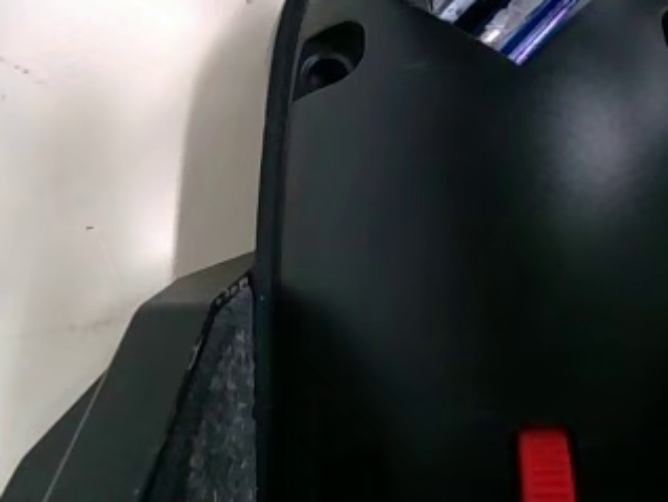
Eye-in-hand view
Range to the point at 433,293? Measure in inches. The point at 433,293 sits about 3.2 inches away.
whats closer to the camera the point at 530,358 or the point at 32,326 the point at 530,358
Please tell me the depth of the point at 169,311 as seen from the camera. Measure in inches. Approximately 2.9 inches.
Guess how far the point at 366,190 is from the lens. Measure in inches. 3.4 inches.
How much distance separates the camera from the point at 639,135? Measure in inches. Approximately 3.4 inches.
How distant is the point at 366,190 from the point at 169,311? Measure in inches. It's about 1.0 inches.
